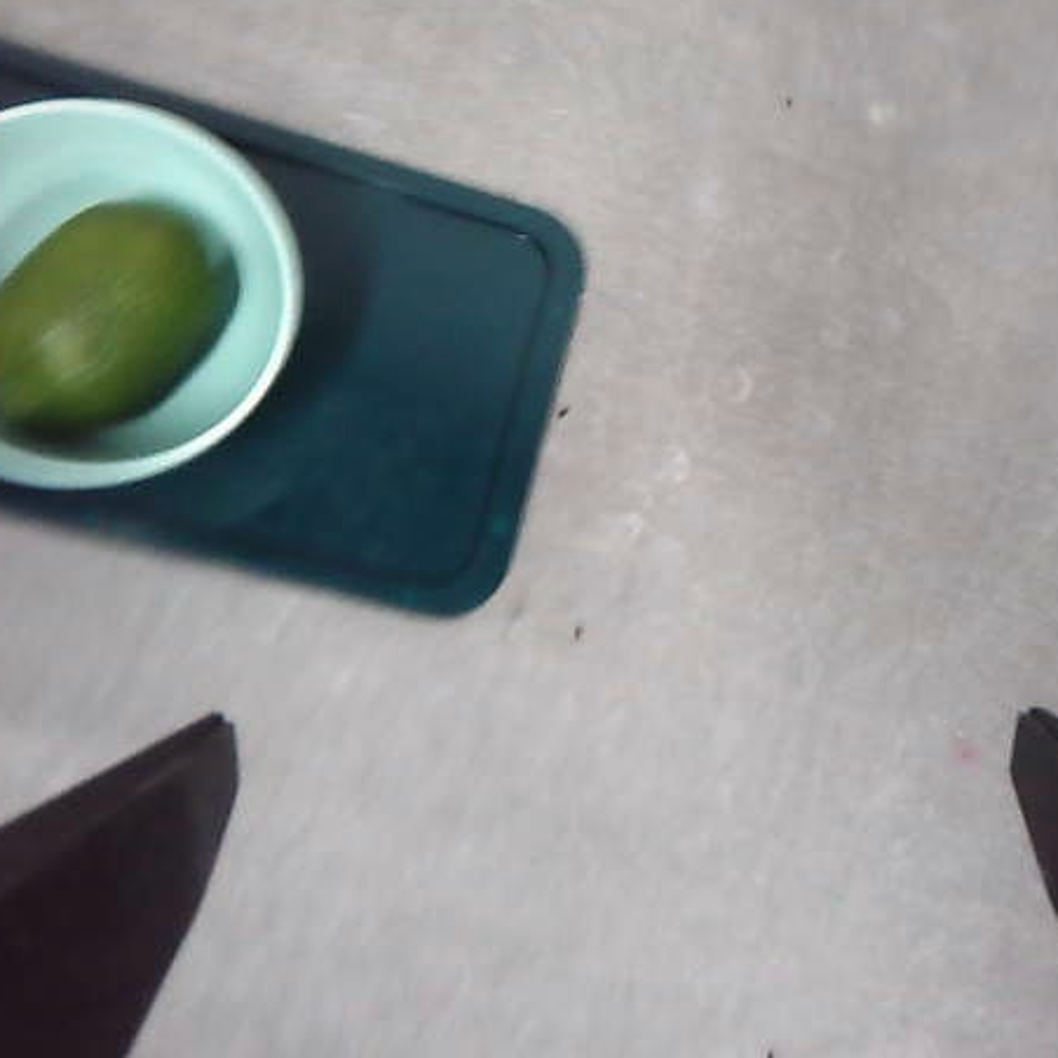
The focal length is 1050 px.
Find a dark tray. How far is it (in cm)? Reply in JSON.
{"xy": [378, 472], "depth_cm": 38.4}
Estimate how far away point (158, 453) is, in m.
0.320
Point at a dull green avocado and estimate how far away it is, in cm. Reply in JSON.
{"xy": [97, 324], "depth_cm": 32.4}
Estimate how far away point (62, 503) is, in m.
0.361
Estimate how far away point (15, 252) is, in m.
0.348
